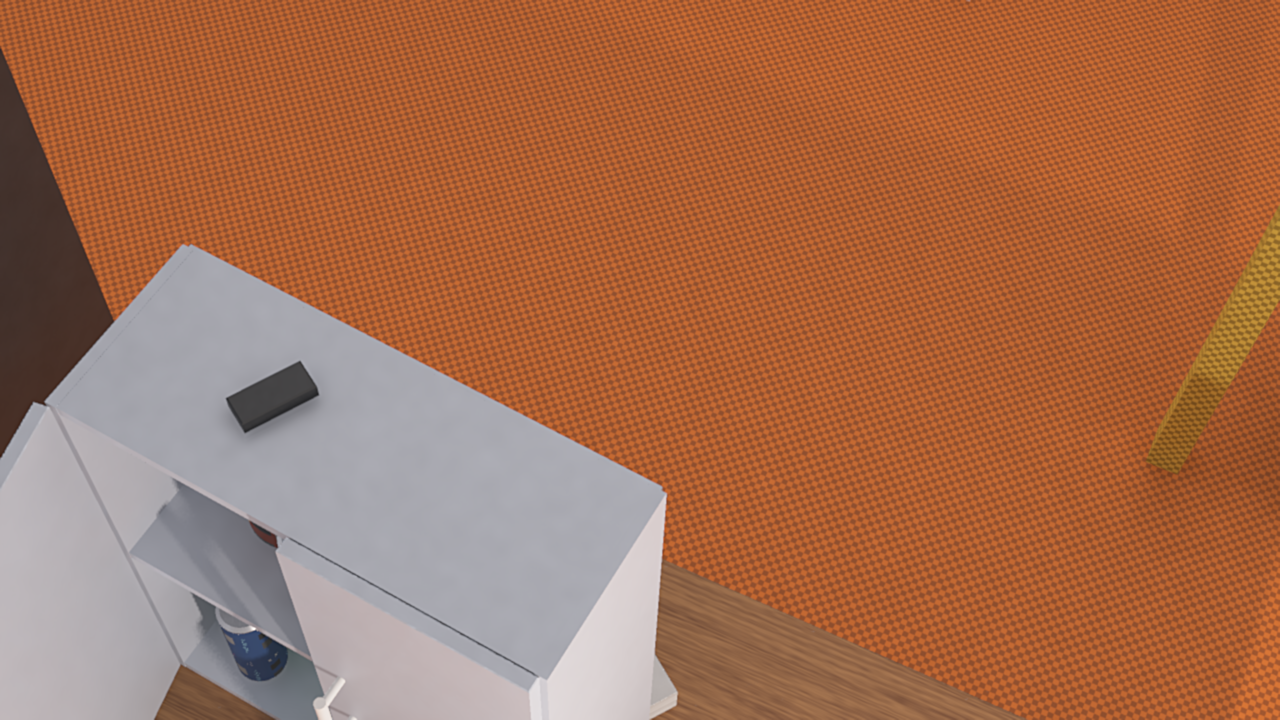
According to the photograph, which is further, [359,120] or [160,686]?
[359,120]

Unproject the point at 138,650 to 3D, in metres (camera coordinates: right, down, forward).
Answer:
(-0.492, 0.285, 1.752)

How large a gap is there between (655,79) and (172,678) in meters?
1.85

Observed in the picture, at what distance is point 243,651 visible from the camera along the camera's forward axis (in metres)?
1.79

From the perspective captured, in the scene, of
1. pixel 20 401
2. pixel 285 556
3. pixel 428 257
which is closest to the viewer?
pixel 285 556

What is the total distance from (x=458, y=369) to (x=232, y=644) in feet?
4.28

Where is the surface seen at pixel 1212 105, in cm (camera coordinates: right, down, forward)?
(109.3, -48.6, 340.8)

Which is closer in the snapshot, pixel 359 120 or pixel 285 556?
pixel 285 556

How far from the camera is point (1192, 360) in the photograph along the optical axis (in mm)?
3101

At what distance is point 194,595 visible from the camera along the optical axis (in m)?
1.82

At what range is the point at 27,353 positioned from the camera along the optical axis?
1992 mm

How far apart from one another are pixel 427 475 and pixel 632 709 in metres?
0.42

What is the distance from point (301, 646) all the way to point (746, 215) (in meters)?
1.79

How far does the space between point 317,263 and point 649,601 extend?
1777 millimetres

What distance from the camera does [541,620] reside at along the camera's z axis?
133.5 cm

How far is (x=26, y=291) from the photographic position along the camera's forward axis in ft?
6.37

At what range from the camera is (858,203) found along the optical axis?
3265mm

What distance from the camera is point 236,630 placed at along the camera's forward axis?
5.739ft

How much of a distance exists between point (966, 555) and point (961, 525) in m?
0.05

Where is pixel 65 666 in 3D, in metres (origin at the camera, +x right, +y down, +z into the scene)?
(-0.512, 0.273, 1.592)

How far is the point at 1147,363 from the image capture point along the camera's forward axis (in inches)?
121.88

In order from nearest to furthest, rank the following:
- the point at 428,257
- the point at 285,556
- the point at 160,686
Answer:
the point at 285,556, the point at 160,686, the point at 428,257
